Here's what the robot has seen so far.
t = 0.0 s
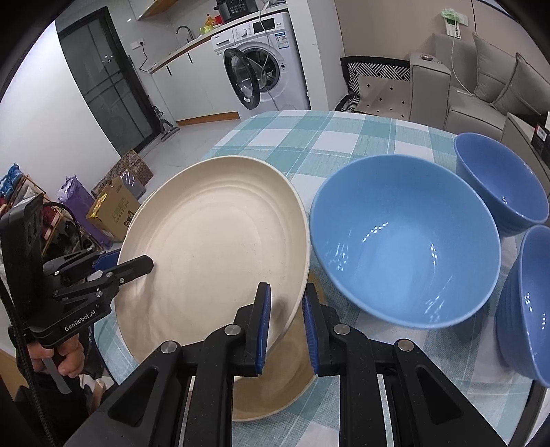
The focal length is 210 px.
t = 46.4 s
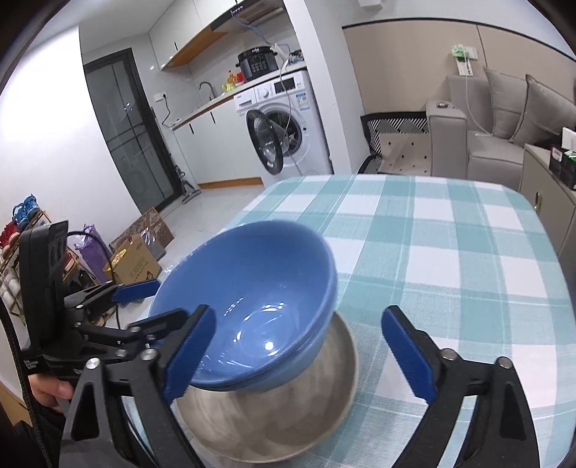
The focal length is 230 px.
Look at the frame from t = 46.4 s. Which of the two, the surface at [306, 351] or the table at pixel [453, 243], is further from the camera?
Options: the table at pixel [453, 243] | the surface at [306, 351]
the table at pixel [453, 243]

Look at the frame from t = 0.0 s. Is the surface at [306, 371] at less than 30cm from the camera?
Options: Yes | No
Yes

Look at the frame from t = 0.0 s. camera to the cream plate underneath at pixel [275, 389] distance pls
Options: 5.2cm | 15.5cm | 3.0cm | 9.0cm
15.5cm

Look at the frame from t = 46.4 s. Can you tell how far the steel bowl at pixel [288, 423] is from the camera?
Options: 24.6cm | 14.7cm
14.7cm

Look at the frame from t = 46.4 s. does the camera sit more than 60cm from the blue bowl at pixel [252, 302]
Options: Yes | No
No

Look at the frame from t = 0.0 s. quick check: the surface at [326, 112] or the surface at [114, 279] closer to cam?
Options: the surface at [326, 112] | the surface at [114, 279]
the surface at [114, 279]

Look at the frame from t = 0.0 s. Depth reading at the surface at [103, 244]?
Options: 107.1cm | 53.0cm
107.1cm

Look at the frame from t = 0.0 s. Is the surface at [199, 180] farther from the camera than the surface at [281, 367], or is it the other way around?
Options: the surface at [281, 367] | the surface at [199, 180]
the surface at [199, 180]

